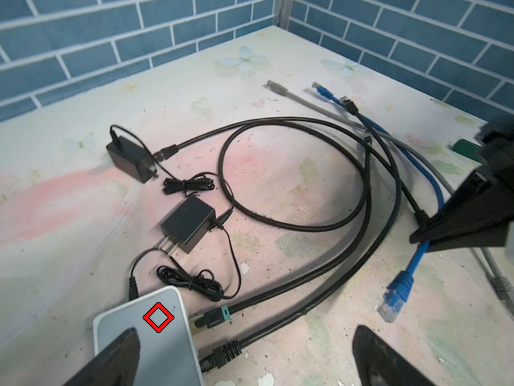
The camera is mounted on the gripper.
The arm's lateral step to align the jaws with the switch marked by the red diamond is 7.1 cm left.
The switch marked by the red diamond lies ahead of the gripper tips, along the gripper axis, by 6.5 cm.
